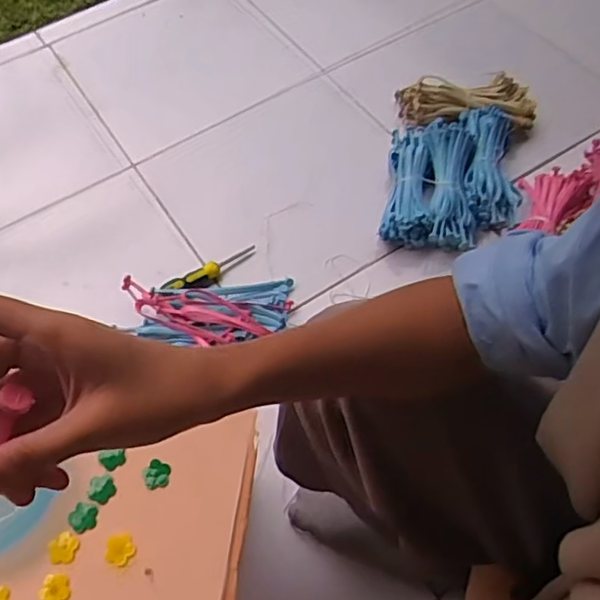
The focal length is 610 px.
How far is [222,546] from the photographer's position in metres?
0.477

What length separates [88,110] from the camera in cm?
110.8

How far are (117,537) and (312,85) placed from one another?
82.6 cm

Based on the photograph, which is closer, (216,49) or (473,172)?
(473,172)

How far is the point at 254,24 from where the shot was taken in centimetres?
129.0

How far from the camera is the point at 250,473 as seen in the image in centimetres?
49.8

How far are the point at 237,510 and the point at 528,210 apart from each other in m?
0.652

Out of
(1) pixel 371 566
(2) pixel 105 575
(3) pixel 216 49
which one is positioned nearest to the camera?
(2) pixel 105 575

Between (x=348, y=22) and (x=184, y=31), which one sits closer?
(x=184, y=31)

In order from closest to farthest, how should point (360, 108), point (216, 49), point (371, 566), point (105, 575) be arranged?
point (105, 575)
point (371, 566)
point (360, 108)
point (216, 49)

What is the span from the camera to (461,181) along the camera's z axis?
89.4 centimetres

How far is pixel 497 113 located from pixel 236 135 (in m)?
0.440

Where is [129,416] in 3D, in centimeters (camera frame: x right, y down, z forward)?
(-7.0, 4.8, 25.3)

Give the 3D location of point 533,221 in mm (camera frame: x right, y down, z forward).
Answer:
(330, -111, 863)

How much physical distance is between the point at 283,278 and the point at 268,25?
727mm

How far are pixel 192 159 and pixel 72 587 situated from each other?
2.538 ft

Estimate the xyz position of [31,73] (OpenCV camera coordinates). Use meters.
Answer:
(-0.508, -0.429, 1.155)

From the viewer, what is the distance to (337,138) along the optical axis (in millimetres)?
1131

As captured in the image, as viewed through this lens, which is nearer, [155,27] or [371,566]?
[371,566]

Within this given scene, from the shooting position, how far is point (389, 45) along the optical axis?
1089 mm

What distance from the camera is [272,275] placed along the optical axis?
86.6 centimetres

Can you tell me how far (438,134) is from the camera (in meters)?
0.902

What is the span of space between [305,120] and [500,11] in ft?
1.406
